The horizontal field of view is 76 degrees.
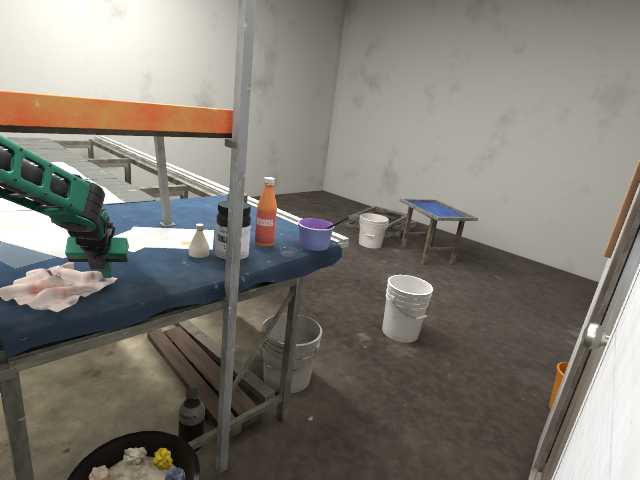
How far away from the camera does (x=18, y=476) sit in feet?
3.167

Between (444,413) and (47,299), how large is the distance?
161.6 cm

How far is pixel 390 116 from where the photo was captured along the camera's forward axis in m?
5.003

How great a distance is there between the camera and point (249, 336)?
7.285 feet

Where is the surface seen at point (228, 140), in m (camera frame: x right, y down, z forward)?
(-0.241, -0.262, 1.075)

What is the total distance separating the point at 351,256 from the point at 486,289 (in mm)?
1123

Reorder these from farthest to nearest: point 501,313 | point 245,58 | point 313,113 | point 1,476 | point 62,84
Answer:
point 313,113 > point 62,84 > point 501,313 > point 1,476 > point 245,58

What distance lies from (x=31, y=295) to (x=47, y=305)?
72 millimetres

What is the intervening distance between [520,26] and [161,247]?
4017 millimetres

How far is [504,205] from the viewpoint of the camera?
13.783 ft

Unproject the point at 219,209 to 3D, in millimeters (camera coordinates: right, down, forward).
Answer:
(-323, -98, 1311)

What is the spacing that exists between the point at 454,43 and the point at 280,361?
397.5 centimetres

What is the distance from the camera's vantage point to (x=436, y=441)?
1.673 meters

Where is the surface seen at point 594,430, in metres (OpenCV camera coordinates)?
(0.345, 0.240, 0.514)

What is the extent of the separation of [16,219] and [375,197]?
4.313 metres

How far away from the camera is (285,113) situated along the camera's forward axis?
508.2 centimetres

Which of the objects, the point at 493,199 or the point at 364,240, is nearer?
the point at 364,240

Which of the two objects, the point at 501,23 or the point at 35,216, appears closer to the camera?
the point at 35,216

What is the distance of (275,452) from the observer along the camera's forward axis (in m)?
1.525

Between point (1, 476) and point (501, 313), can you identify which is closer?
point (1, 476)

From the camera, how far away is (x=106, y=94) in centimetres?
362.5

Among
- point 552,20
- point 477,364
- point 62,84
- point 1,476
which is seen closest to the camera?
point 1,476

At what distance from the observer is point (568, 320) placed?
288.8 cm
